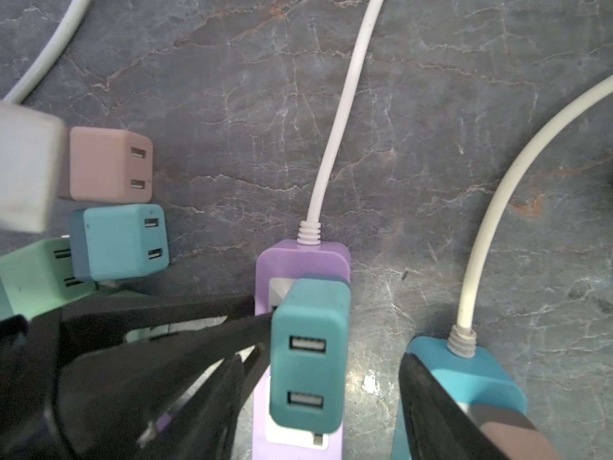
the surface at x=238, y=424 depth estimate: 18.0 centimetres.
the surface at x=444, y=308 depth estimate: 15.0 centimetres.
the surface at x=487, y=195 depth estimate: 14.1 centimetres.
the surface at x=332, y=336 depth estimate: 8.5 centimetres.
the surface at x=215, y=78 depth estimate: 16.5 centimetres.
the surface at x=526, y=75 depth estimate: 13.3 centimetres.
